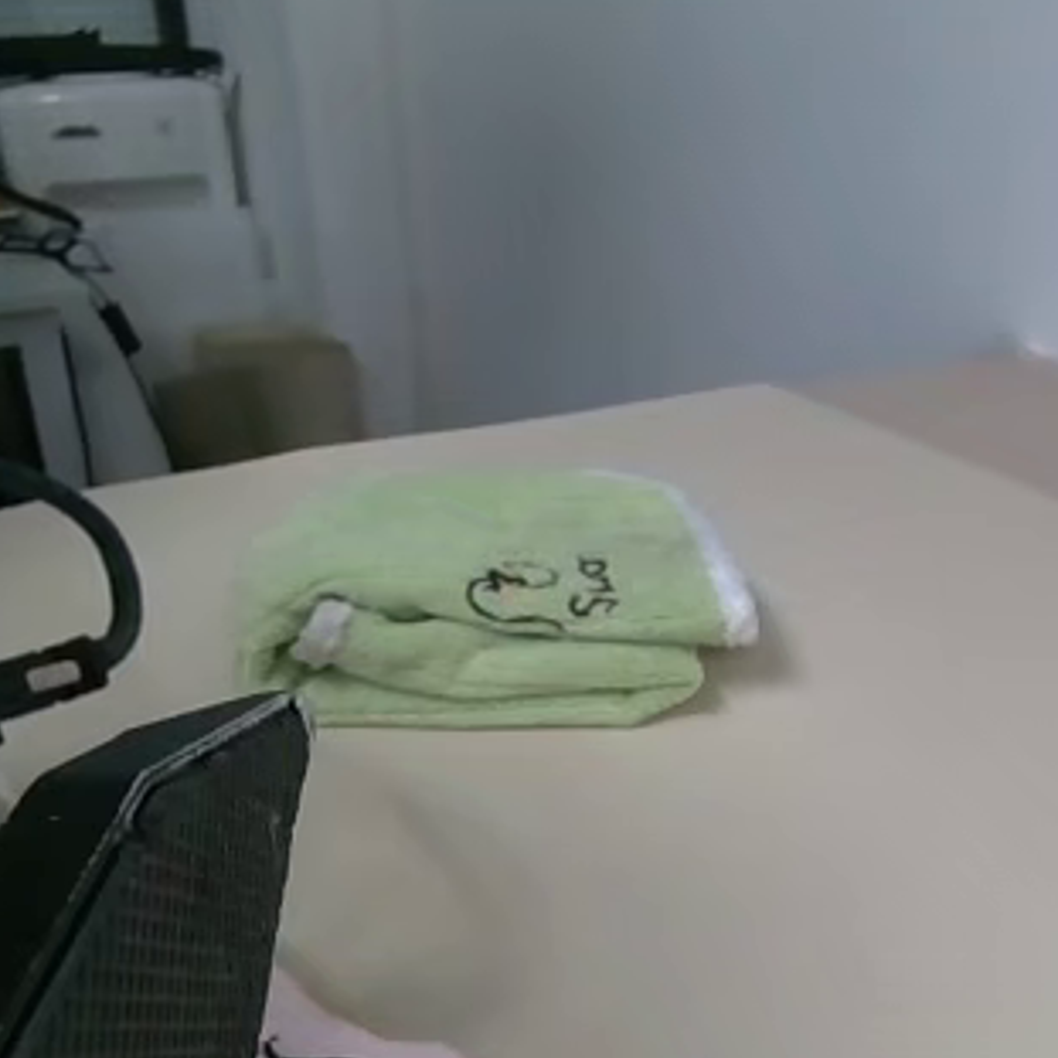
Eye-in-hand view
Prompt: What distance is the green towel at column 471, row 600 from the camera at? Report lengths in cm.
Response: Its depth is about 43.5 cm.

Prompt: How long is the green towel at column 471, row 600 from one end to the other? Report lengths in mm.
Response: close to 166 mm

